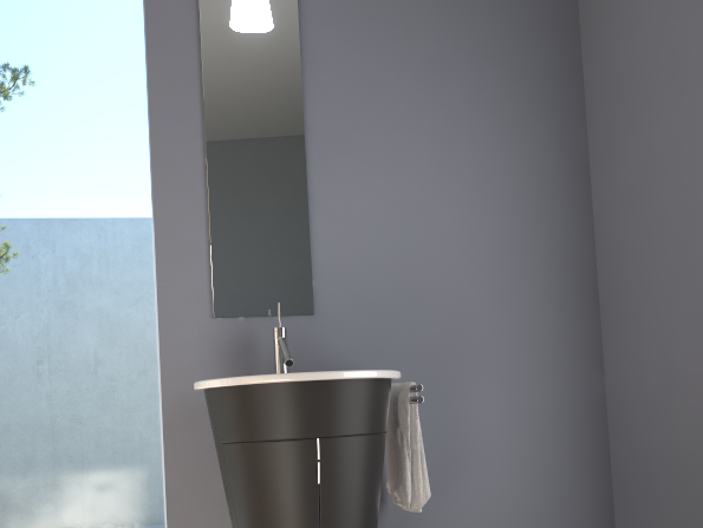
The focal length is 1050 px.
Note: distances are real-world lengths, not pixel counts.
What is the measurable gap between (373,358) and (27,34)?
1.66 meters

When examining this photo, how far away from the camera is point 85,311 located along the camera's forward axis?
12.1ft

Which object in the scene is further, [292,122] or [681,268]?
[292,122]

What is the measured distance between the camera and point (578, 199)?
406 cm

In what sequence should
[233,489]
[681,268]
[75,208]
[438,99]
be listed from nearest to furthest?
[233,489], [681,268], [75,208], [438,99]

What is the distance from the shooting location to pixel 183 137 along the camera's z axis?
3.75 meters

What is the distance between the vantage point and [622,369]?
383 cm

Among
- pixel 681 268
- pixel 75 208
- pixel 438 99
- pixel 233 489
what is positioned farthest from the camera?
pixel 438 99

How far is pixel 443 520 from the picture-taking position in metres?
3.74

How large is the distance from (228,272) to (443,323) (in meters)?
0.81

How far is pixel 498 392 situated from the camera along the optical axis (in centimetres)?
386

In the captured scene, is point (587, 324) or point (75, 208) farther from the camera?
point (587, 324)

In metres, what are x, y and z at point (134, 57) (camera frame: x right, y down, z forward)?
(-0.77, -0.74, 3.87)

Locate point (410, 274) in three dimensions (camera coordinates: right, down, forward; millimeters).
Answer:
(219, 40, 3857)

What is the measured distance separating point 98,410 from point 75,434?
111mm

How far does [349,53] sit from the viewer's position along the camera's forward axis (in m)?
3.93

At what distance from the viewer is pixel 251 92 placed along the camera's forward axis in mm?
3815

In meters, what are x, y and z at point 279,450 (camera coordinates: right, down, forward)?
(-0.21, 0.54, 3.00)

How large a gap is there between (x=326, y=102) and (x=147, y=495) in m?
1.55

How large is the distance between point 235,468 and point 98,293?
966 mm

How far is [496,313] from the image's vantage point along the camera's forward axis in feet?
12.8

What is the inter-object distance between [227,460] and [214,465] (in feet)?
1.65

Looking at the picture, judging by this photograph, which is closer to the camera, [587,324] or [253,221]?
[253,221]
